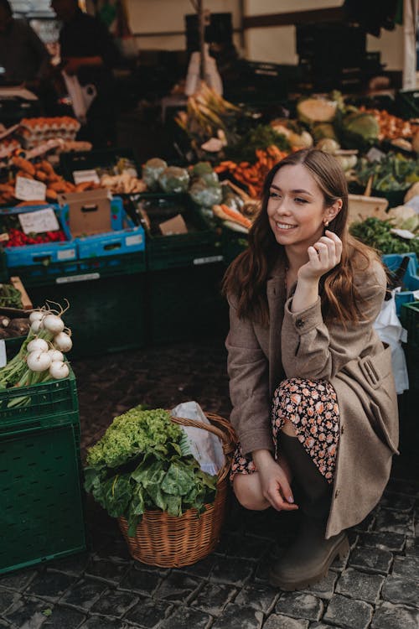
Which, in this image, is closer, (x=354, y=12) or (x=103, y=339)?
(x=103, y=339)

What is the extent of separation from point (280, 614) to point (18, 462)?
1188 mm

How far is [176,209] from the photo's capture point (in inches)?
209

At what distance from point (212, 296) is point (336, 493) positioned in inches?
108

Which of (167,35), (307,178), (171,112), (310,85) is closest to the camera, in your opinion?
(307,178)

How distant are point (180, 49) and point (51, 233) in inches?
359

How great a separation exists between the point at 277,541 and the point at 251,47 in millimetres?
10711

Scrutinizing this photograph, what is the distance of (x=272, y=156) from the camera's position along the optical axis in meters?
5.70

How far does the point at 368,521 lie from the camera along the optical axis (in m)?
3.12

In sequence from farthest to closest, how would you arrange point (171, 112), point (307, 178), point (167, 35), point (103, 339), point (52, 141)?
point (167, 35) > point (171, 112) > point (52, 141) > point (103, 339) > point (307, 178)

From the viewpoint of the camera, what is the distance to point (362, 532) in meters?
3.05

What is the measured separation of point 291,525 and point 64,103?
23.4 feet

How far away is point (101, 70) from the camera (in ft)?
26.0

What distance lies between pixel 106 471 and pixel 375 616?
1.19m

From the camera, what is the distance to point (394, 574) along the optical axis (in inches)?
109

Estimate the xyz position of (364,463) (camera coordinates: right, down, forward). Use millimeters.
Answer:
(629, 602, 2721)

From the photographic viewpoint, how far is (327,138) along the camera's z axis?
659 centimetres

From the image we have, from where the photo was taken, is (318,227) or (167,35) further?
(167,35)

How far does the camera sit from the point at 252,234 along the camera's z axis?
2.83 meters

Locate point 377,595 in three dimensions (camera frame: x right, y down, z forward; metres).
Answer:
(0.67, 1.11, 2.67)

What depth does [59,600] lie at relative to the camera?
8.89 feet

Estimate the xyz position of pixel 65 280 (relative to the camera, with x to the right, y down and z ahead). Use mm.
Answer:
(-981, -232, 4590)

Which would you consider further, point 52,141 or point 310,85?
point 310,85
